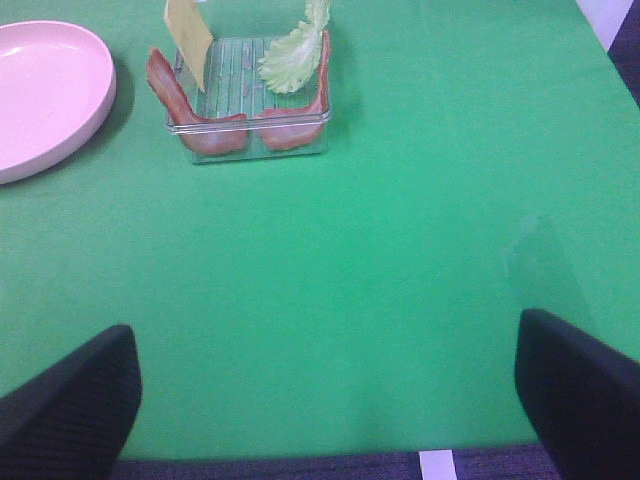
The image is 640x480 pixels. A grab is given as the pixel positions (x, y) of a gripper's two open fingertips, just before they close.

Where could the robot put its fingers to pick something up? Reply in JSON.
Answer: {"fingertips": [[135, 85], [204, 83]]}

